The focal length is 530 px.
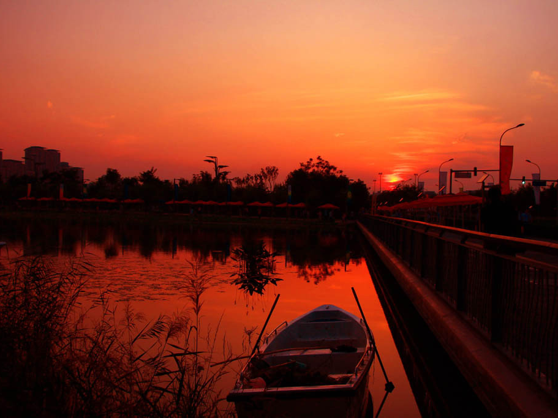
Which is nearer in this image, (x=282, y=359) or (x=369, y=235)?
(x=282, y=359)

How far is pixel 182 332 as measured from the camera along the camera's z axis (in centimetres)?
565

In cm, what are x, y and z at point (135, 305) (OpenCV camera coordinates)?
(-341, 229, 1269)

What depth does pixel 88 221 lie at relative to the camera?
232 ft

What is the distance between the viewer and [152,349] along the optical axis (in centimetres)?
863

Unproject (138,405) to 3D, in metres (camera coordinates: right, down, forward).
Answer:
(-1.17, 1.64, 4.44)

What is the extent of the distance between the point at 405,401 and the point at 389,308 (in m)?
6.56

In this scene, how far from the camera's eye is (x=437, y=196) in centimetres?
3791

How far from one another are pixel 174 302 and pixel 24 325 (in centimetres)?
671

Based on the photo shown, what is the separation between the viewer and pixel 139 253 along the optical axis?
1011 inches

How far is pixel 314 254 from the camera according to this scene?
92.2ft

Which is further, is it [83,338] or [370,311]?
[370,311]

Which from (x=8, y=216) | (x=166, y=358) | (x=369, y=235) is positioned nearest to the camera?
(x=166, y=358)

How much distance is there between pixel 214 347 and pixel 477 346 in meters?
4.50

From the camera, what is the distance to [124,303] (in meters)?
12.7

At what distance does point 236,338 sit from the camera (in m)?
9.98

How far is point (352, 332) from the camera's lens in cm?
802

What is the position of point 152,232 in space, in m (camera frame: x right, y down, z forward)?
(-10.91, 2.02, 46.04)

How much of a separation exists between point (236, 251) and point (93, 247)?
15745 mm

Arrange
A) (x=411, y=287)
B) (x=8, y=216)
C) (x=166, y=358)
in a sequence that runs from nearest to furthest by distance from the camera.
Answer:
(x=166, y=358) → (x=411, y=287) → (x=8, y=216)

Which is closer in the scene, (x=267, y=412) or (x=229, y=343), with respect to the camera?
(x=267, y=412)

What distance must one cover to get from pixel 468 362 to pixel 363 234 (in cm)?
4042

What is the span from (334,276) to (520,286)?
14252 millimetres
